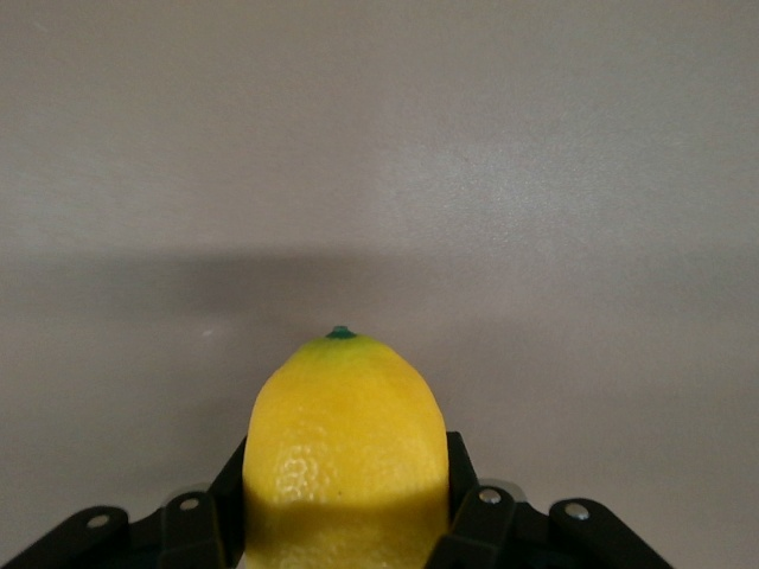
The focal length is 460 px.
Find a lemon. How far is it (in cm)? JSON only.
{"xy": [346, 462], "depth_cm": 11.2}
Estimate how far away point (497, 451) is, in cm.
22.0
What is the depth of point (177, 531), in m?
0.101
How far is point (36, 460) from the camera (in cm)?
22.5
